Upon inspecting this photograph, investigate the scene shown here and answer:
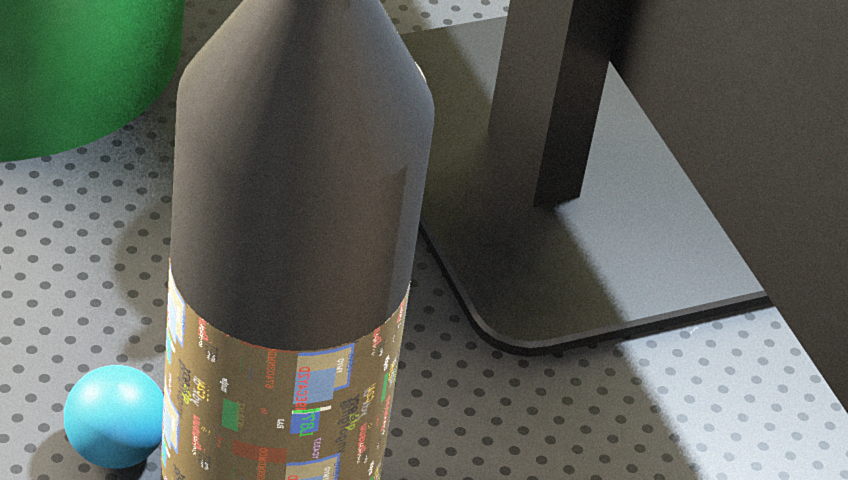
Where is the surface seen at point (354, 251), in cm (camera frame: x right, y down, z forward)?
(-2.4, 0.4, 76.2)

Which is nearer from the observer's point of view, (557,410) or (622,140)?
(557,410)

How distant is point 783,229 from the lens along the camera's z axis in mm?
900

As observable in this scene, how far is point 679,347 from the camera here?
3.369 ft

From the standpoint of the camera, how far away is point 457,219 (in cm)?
105.6

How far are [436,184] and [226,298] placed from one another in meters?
0.30

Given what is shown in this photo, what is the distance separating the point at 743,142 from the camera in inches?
36.11

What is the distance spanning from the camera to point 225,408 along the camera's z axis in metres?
0.82

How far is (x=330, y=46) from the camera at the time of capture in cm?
72.3

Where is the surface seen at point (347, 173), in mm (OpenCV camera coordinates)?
(-25, -22, 737)

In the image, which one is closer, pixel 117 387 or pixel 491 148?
pixel 117 387

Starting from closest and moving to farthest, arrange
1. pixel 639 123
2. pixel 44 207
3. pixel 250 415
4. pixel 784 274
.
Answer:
pixel 250 415
pixel 784 274
pixel 44 207
pixel 639 123

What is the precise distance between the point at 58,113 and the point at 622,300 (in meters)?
0.28

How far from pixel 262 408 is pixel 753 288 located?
0.32 meters

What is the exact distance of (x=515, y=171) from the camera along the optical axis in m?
1.08

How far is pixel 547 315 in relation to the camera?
1018 millimetres

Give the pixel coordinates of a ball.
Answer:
[114, 416]

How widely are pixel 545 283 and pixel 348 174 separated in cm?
30.9
